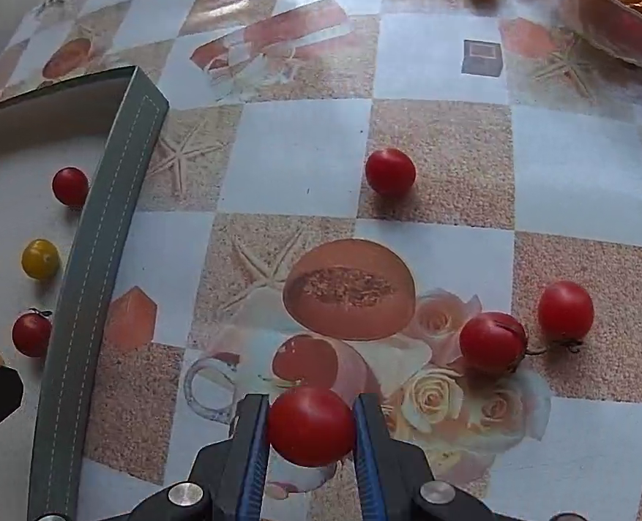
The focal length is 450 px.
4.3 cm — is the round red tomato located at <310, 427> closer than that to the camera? no
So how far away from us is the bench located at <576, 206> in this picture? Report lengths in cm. 16.6 cm
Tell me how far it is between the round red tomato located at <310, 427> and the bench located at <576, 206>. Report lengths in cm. 14.2 cm
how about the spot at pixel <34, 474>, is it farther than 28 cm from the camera no
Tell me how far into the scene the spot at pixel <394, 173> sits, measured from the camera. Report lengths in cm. 17.4 cm
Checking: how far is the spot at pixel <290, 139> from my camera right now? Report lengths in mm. 209 mm
